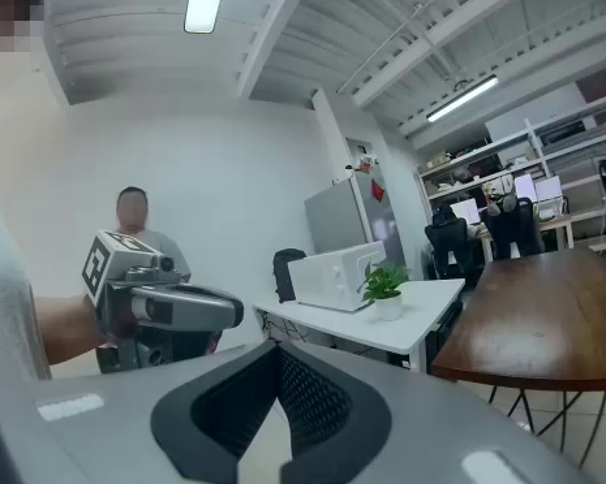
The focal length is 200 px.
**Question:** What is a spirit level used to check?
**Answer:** Whether a surface is level

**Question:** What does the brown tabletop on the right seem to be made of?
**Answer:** Polished wood

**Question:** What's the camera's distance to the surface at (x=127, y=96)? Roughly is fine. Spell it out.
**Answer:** one hundred eleven centimetres

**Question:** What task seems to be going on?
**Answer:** Someone seems to be holding a hand-held gripper with a marker cube in an office-like room.

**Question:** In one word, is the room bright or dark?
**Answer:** Bright

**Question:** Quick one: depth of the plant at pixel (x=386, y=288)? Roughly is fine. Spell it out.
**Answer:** sixty-four centimetres

